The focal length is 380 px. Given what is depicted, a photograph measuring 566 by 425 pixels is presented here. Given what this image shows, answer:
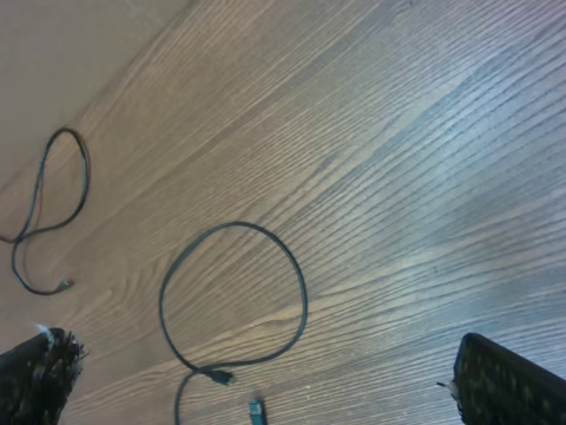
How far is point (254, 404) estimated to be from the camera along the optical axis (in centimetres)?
43.2

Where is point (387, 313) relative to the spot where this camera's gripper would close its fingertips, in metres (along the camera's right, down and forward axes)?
(0.102, 0.062, 0.272)

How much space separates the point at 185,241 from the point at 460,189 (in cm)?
31.1

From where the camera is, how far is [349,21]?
0.373 meters

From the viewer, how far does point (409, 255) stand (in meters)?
0.357

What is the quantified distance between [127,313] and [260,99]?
0.339 m

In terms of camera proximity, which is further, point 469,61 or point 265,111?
point 265,111

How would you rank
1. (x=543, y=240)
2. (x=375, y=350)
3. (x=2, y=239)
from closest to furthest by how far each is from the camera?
(x=543, y=240) → (x=375, y=350) → (x=2, y=239)

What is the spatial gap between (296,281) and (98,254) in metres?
0.312

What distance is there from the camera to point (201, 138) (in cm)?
45.6

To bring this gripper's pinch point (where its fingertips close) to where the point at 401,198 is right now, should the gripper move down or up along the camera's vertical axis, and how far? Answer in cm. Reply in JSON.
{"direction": "up", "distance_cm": 4.7}

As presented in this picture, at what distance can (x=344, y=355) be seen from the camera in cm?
38.7

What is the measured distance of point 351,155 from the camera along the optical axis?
377 mm

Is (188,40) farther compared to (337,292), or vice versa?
(188,40)

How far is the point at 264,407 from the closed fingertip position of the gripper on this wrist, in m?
0.384

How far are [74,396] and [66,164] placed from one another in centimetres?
35.7

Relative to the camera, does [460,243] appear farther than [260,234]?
No

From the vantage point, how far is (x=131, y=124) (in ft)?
1.660

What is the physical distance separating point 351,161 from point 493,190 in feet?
0.411

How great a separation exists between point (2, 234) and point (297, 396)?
0.583 meters

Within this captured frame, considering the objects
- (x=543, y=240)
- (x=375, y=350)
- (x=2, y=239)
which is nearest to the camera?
(x=543, y=240)

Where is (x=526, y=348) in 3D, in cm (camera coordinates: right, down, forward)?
(20.0, 11.2, 31.9)

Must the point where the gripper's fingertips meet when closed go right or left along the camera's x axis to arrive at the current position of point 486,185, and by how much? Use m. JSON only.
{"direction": "right", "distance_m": 0.175}

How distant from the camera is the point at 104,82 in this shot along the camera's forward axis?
51.8cm

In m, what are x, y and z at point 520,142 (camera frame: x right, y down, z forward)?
(0.194, -0.057, 0.316)

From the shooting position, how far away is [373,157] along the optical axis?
1.208ft

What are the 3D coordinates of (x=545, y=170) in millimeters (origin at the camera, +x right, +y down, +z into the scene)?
(209, -33, 309)
